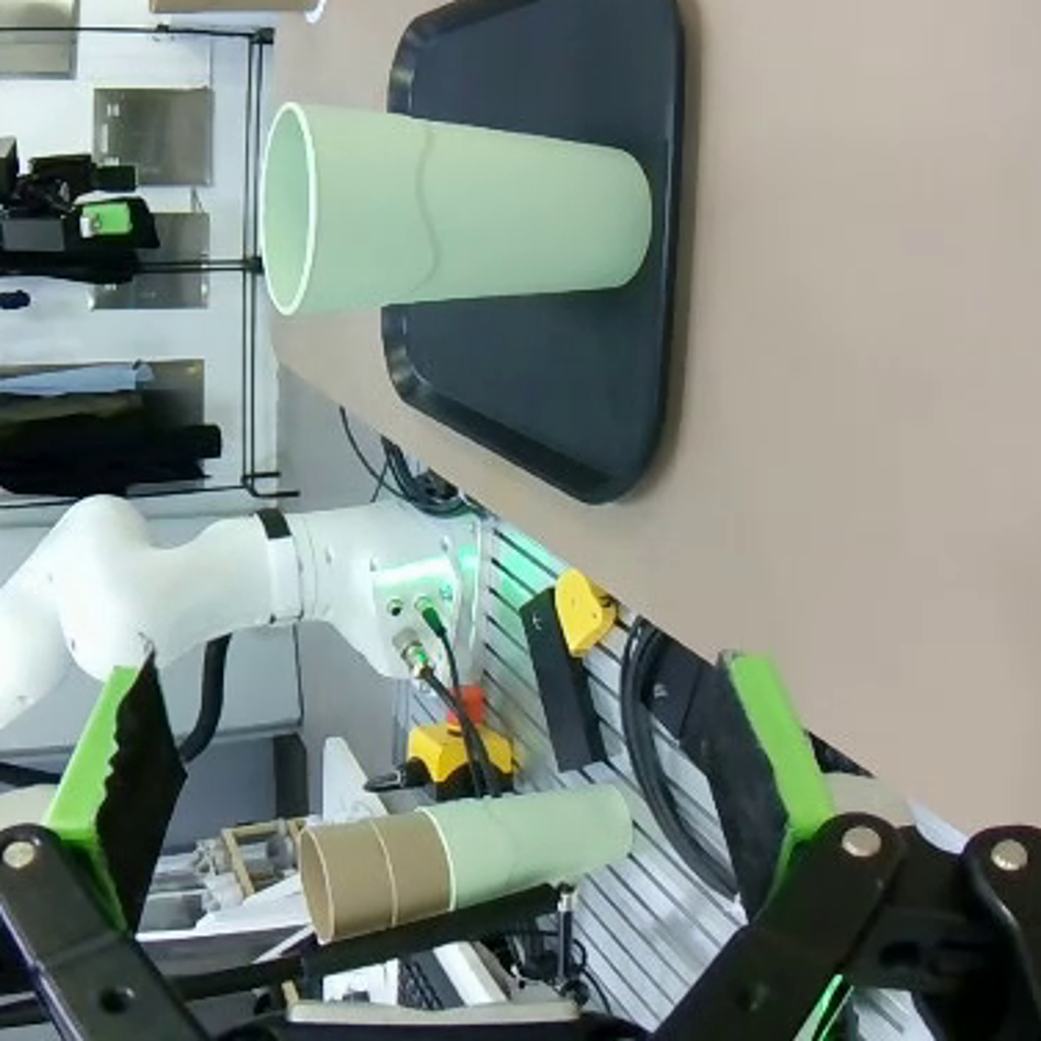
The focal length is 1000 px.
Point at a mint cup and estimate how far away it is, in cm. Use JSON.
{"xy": [387, 211], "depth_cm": 37.4}
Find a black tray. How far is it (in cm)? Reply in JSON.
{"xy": [570, 48], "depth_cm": 48.3}
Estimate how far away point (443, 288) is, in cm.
41.0
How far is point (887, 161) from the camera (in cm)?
30.5
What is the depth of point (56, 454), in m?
3.859
